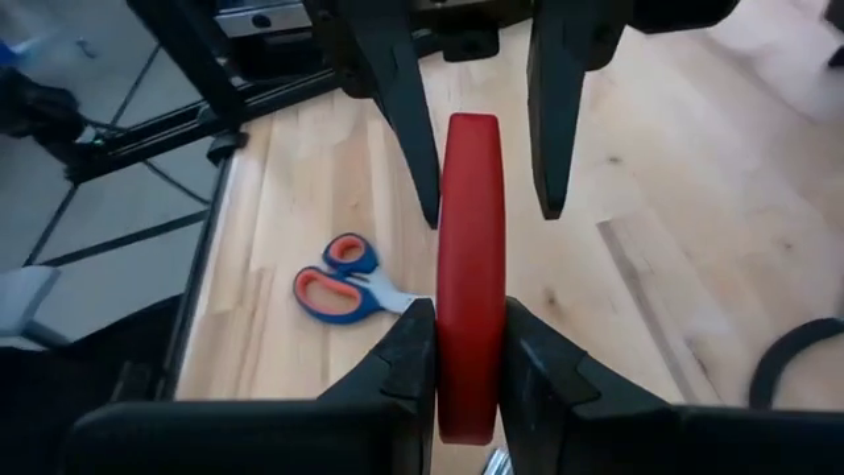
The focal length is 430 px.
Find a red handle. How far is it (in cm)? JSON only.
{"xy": [470, 265], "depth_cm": 8.6}
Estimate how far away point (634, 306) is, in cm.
27.9
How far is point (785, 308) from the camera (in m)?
0.252
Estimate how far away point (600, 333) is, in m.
0.275
